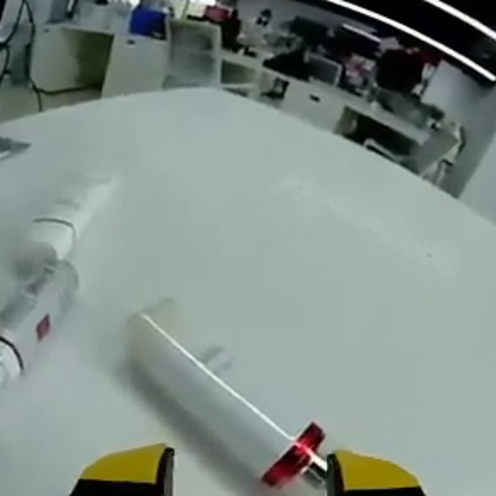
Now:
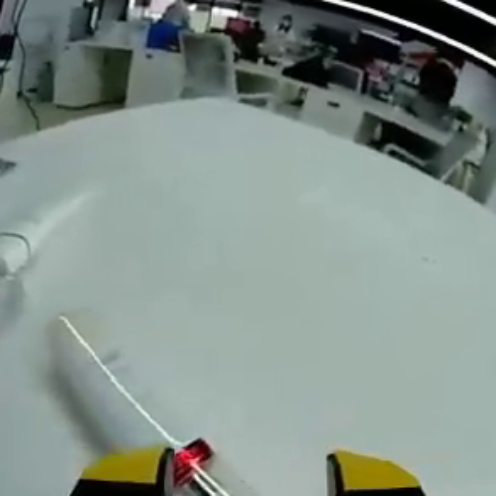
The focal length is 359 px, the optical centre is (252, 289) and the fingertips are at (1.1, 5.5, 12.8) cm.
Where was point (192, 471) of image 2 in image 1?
[309, 458]
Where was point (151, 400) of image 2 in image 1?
[260, 395]
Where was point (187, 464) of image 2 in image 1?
[304, 452]
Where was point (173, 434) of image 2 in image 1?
[282, 426]
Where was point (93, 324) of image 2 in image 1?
[171, 318]
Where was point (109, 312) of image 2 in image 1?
[181, 305]
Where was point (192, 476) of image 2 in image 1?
[309, 463]
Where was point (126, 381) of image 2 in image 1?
[227, 378]
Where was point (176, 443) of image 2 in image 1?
[286, 434]
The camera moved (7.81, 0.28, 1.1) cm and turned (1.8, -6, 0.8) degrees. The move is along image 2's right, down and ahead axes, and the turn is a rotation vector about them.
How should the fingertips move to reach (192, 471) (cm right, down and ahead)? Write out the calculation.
Match in image 1: (309, 458)
Lens distortion: too large to triangulate
Depth by eye ≈ 15.5 cm
Right of the camera ≈ -2.9 cm
Down from the camera ≈ 8.8 cm
From the fingertips = (right, down, depth) − fingertips = (-2.9, 8.8, 15.5) − (1.1, 5.5, 12.8) = (-4.0, 3.3, 2.7) cm
Would the fingertips close on that exact spot? no
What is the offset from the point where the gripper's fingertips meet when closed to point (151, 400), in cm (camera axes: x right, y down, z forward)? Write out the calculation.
Match in image 1: (260, 395)
Lens distortion: small
With the camera's turn undone = (260, 395) rotated by (-1.8, 6, -0.8) degrees = (300, 408)
Shift in x = 300 − 151 = 149 px
Pixels from centre = 300 − 252 = 48 px
Depth = (focal length × move right − pixels from centre × move ahead) / shift = (359 × 7.81 − 48 × 1.1) / 149 = (2803.79 − 52.8) / 149 = 2750.99 / 149 = 18.5 cm
Right of the camera ≈ -5.6 cm
Down from the camera ≈ 6.1 cm
From the fingertips = (right, down, depth) − fingertips = (-5.6, 6.1, 18.5) − (1.1, 5.5, 12.8) = (-6.7, 0.6, 5.7) cm
Would the fingertips close on that exact spot? no
